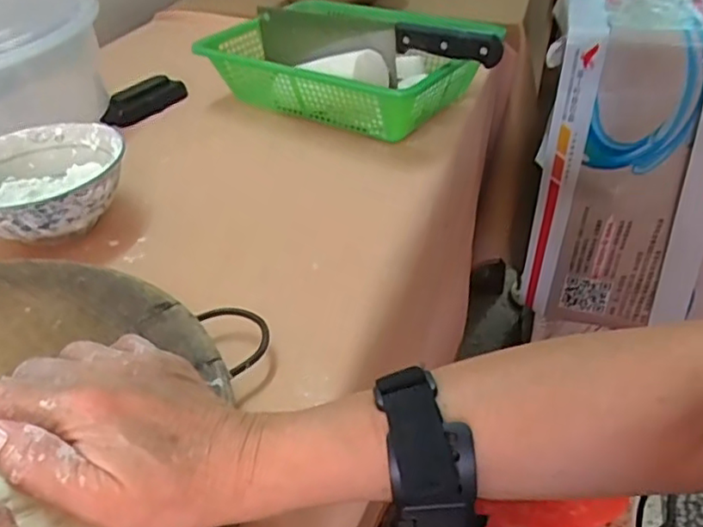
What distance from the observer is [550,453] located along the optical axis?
0.836ft

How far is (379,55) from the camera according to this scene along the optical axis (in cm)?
64.3

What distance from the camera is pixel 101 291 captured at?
0.419 meters

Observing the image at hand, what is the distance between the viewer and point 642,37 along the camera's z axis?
30.37 inches

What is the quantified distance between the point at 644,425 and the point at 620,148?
0.663m

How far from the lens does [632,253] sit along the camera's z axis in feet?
2.953

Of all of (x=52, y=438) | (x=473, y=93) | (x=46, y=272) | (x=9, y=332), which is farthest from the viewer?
(x=473, y=93)

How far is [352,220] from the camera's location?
0.581 m

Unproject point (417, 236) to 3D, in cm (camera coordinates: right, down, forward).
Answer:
(6.1, -2.5, 57.0)

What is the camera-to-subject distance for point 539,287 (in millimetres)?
1007

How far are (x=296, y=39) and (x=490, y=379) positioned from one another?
0.563 m

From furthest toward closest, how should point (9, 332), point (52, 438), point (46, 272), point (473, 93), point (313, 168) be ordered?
point (473, 93) → point (313, 168) → point (46, 272) → point (9, 332) → point (52, 438)

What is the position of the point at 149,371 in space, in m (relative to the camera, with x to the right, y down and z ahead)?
(-0.090, 0.048, 0.277)

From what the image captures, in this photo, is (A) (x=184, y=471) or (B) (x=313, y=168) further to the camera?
(B) (x=313, y=168)

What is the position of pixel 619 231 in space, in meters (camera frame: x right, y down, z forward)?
(0.385, -0.046, 0.888)

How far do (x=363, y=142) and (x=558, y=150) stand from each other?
312 millimetres

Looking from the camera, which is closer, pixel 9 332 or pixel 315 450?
pixel 315 450

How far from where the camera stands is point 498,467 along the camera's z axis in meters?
0.259

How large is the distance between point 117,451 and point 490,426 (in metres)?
0.149

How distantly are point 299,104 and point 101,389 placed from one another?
0.502m

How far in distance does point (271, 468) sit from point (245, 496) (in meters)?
0.015

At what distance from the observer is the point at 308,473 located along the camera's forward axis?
25.8cm

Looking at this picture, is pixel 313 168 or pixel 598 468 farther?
pixel 313 168
